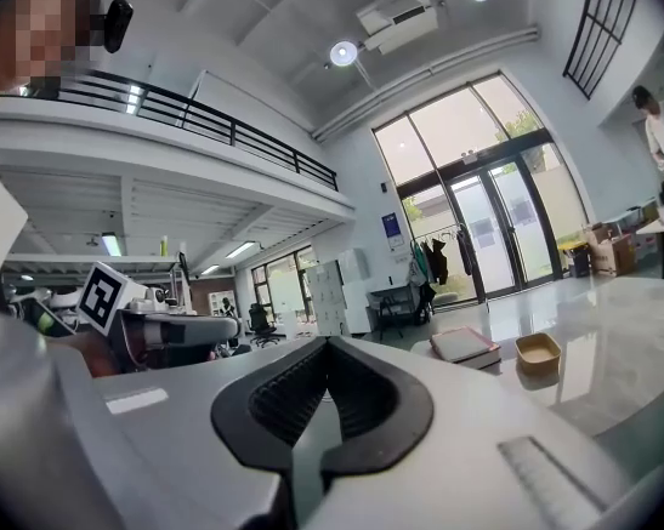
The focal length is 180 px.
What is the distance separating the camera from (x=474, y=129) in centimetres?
252.1

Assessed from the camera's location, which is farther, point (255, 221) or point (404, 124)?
point (404, 124)

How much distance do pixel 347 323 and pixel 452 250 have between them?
2453 mm

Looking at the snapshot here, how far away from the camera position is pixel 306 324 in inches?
193.01

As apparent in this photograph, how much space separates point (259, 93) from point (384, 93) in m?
2.642

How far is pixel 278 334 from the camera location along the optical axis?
528.0cm

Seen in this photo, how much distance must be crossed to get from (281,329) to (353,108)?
239.45 inches

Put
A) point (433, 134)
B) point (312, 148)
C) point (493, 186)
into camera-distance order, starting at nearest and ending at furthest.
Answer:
point (493, 186) → point (433, 134) → point (312, 148)

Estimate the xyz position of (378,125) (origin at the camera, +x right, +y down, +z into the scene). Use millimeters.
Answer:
(1128, -3328, 3611)

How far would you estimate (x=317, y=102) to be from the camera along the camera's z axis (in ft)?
12.210

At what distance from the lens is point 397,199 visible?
11.038ft

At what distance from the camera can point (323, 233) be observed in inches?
172.86

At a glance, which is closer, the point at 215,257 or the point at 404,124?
the point at 404,124

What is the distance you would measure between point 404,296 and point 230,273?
5.672m

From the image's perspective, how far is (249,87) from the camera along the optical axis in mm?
2359

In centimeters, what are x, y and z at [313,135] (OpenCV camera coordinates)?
(-44.6, -319.2, 385.7)

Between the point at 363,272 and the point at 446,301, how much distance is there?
5.681 feet

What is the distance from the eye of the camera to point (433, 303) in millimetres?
3357

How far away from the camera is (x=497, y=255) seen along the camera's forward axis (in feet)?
8.713

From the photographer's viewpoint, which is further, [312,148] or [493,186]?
[312,148]

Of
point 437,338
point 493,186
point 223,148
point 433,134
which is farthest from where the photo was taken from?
point 433,134

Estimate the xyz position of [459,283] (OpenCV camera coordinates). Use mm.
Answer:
(2401, 380, 3075)

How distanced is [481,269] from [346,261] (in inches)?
101.47
